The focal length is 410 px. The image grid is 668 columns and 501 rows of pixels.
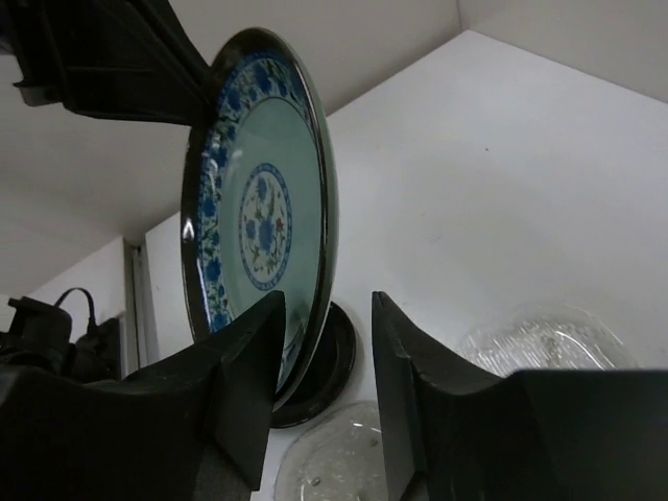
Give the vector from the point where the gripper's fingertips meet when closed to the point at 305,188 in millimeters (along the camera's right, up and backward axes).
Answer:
(-7, 40, 6)

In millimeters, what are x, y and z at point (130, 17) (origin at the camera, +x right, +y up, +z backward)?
(-99, 108, -189)

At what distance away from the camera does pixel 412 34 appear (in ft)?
2.437

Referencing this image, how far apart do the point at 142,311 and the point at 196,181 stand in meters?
0.465

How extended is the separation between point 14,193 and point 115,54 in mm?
587

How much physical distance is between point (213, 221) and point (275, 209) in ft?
0.220

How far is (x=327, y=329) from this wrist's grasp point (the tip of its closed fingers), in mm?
313

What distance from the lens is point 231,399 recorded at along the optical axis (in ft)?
0.265

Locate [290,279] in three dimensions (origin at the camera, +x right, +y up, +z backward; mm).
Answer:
(-20, -12, -153)

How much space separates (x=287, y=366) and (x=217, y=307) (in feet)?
0.298

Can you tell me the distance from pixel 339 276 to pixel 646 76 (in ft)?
1.445

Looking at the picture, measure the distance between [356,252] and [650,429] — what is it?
19.20 inches

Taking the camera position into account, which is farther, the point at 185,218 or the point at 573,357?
the point at 573,357

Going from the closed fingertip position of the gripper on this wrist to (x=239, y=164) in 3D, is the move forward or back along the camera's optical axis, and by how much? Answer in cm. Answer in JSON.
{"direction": "forward", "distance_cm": 4.5}

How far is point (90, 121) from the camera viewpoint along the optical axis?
0.612 meters

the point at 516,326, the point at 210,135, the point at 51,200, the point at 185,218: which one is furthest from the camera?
the point at 51,200

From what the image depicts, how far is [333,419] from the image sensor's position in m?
0.396

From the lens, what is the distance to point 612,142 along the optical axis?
0.473 m

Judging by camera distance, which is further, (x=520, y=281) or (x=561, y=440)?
(x=520, y=281)

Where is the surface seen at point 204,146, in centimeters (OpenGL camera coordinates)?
(-7.2, 5.2, -21.0)

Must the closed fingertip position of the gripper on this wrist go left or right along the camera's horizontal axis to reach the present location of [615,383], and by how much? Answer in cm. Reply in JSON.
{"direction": "right", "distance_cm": 2.8}

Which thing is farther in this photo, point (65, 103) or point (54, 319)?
point (54, 319)

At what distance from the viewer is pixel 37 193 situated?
642mm

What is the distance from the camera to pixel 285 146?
15.7 cm

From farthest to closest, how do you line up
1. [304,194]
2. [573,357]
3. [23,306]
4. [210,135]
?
[23,306], [573,357], [210,135], [304,194]

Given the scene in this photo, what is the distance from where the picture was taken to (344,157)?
648 mm

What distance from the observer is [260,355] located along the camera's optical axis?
10.7 centimetres
